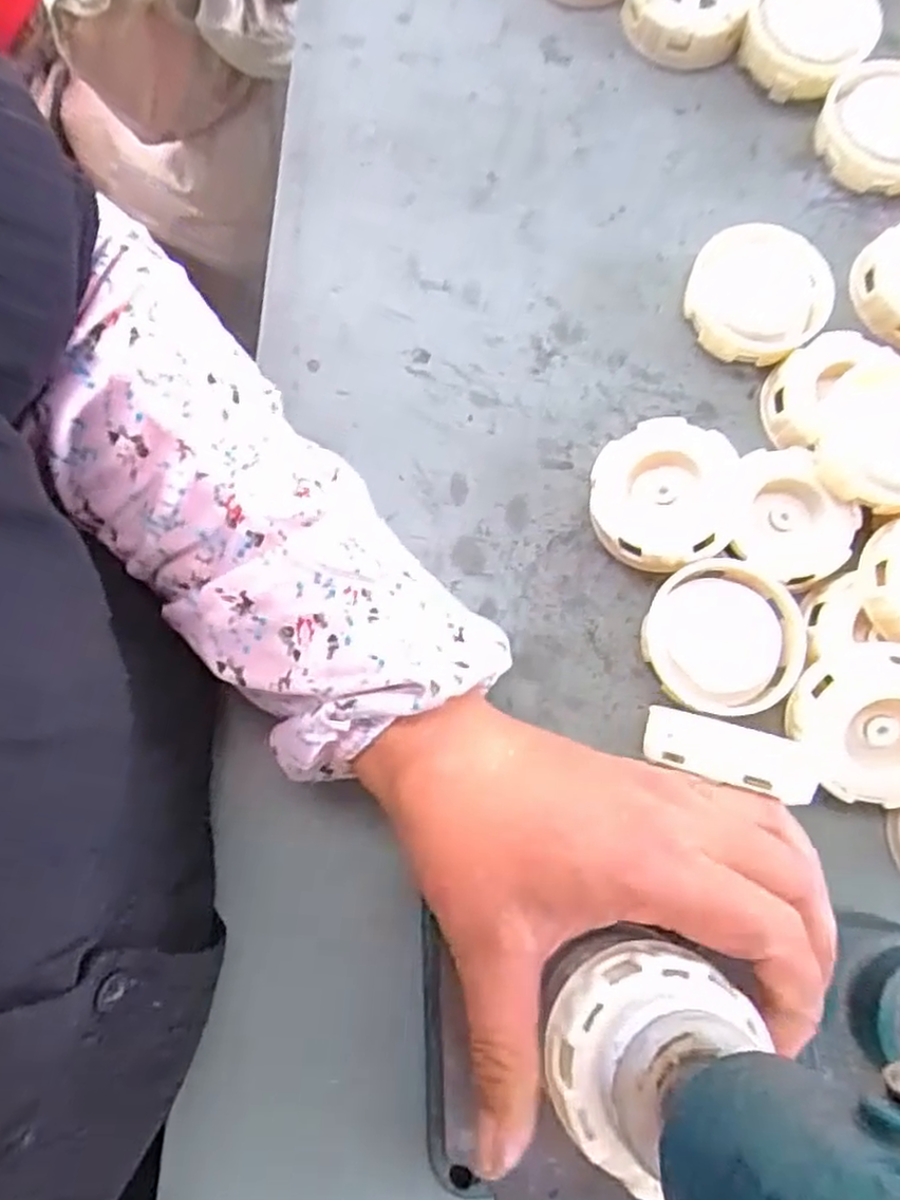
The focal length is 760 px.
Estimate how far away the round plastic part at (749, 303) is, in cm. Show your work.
Opposite edges: (683, 294), (835, 294)
Physical size: about 7.2 cm
Size in the image = 835 - 683 = 152 px
Depth = focal length * physical size / size in the image = 760 * 7.2 / 152 = 36.0 cm
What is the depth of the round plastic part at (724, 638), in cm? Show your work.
Opposite edges: (640, 638), (807, 638)
Physical size: about 7.0 cm
Size in the image = 807 - 640 = 167 px
Depth = focal length * physical size / size in the image = 760 * 7.0 / 167 = 31.9 cm
